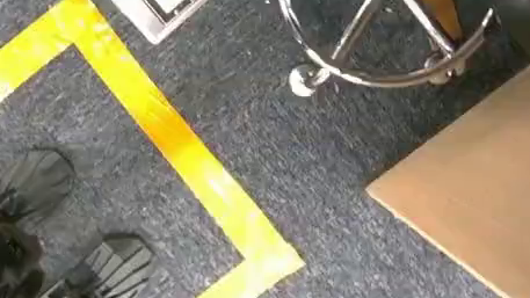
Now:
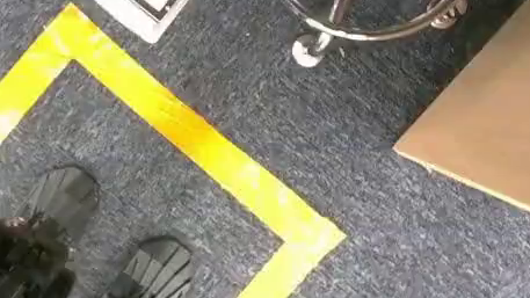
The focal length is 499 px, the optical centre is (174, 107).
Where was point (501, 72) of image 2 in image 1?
[483, 139]
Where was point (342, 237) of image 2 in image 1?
[301, 264]
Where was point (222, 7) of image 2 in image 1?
[229, 21]
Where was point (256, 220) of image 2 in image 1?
[222, 234]
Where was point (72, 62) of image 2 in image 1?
[71, 46]
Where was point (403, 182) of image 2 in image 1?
[368, 223]
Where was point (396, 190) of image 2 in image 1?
[360, 229]
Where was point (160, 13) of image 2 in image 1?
[168, 15]
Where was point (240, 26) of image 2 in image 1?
[243, 43]
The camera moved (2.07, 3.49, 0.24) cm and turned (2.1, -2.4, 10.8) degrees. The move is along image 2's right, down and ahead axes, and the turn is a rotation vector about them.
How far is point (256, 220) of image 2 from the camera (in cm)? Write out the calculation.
Same point in image 1: (222, 234)
Lens distortion: small
Without the rotation = (222, 234) rotated by (-2.1, 2.4, -10.8) degrees = (269, 241)
Disparity in y = 241 - 220 = 21 px
Pixels from centre = 241 - 107 = 134 px
Depth = (focal length * move down - pixels from centre * move ahead) / disparity = (499 * 3.49 - 134 * 0.24) / 21 = (1741.51 - 32.16) / 21 = 1709.35 / 21 = 81.4 cm
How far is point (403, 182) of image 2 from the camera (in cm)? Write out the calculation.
Same point in image 1: (368, 223)
Lens distortion: small
Without the rotation = (368, 223) rotated by (-2.1, 2.4, -10.8) degrees = (415, 203)
Disparity in y = 203 - 182 = 21 px
Pixels from centre = 203 - 107 = 96 px
Depth = (focal length * move down - pixels from centre * move ahead) / disparity = (499 * 3.49 - 96 * 0.24) / 21 = (1741.51 - 23.04) / 21 = 1718.47 / 21 = 81.8 cm
